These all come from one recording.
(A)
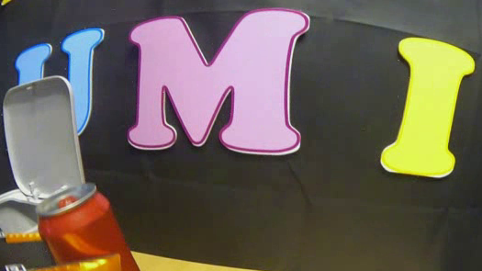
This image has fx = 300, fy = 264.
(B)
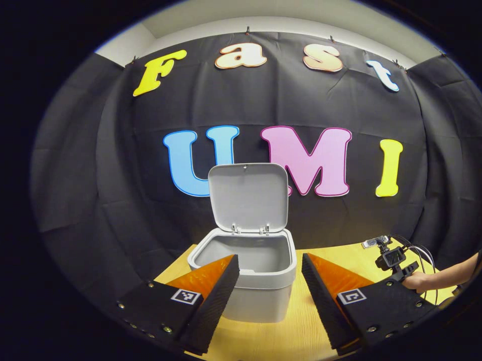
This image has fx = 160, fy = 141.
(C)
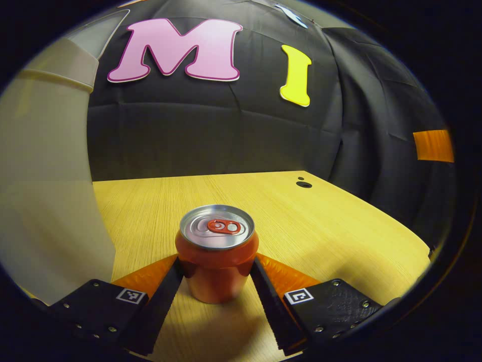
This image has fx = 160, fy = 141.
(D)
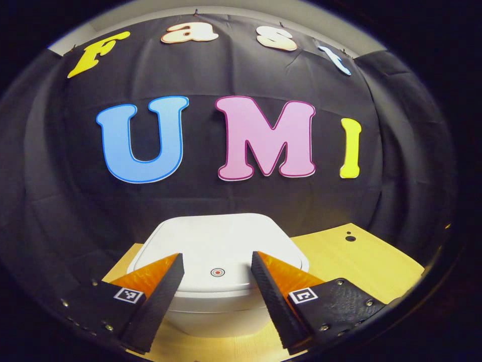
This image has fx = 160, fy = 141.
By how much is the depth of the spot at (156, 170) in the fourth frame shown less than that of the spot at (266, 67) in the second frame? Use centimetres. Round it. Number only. 8
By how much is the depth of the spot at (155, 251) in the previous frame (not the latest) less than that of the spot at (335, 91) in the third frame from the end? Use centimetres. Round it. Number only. 31
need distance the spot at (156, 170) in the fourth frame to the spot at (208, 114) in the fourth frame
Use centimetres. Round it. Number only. 27
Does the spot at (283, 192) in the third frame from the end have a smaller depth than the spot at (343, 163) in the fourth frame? yes
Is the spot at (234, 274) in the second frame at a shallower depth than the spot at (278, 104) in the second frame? yes
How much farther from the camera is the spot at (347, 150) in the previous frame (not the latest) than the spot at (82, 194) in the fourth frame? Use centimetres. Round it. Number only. 25
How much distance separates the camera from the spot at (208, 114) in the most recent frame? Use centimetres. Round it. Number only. 47
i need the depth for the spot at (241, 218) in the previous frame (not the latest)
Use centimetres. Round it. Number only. 11
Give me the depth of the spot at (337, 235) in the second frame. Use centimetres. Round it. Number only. 61
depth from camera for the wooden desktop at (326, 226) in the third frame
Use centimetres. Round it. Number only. 30
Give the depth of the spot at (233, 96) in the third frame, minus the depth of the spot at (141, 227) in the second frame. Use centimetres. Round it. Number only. -38
